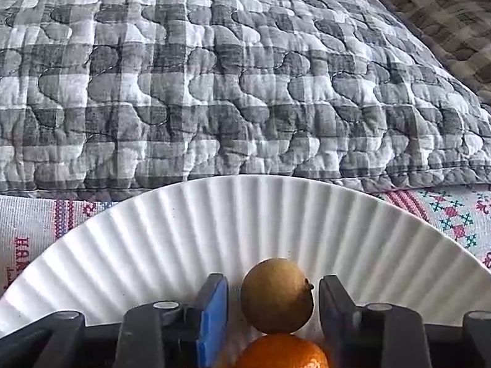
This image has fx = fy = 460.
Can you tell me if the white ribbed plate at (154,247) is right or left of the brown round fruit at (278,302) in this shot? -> left
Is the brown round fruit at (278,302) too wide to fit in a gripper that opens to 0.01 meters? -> yes
